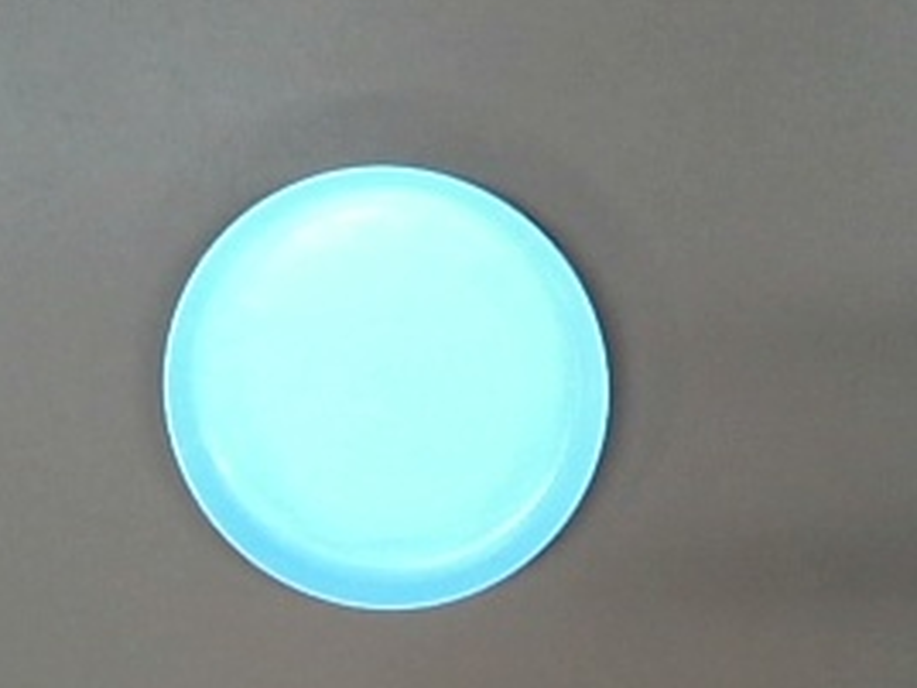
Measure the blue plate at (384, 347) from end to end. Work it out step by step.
Actual size ~ 18.5 cm
Opposite edges: (165, 388), (607, 388)
Size in the image = 607 - 165 = 442 px
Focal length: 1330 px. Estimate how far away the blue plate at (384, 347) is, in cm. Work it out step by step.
Distance from the camera = focal length * actual size / size in the image = 1330 * 18.5 / 442 = 55.7 cm
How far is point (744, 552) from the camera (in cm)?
58.4
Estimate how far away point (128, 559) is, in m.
0.592
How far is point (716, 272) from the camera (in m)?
0.554
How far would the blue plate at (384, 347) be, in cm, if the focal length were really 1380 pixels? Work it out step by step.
Distance from the camera = focal length * actual size / size in the image = 1380 * 18.5 / 442 = 57.8 cm
